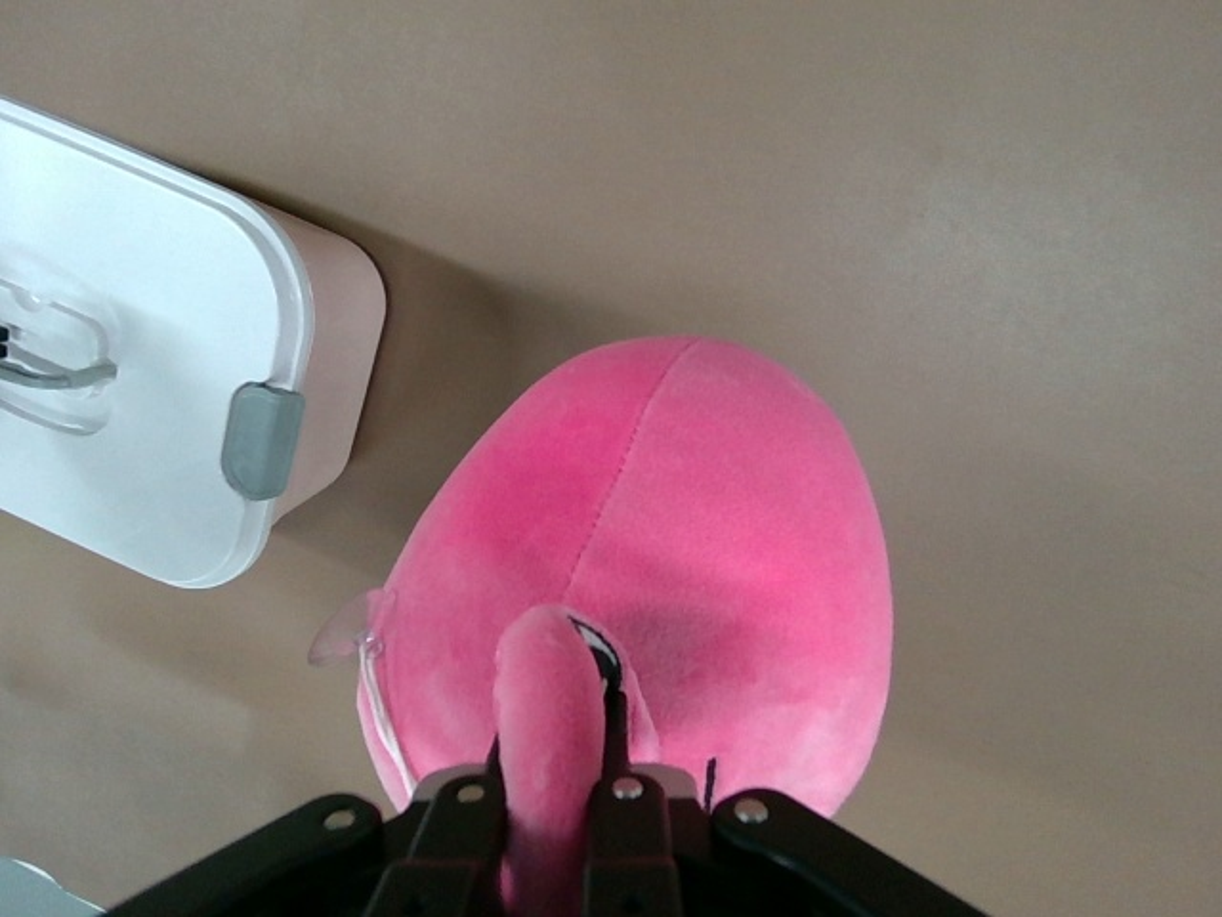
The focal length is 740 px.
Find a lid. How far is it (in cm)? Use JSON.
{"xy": [159, 306], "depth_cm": 39.7}
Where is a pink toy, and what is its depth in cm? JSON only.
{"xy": [669, 495], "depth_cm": 19.2}
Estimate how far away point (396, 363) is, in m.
0.54
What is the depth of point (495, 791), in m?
0.12
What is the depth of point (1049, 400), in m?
0.45
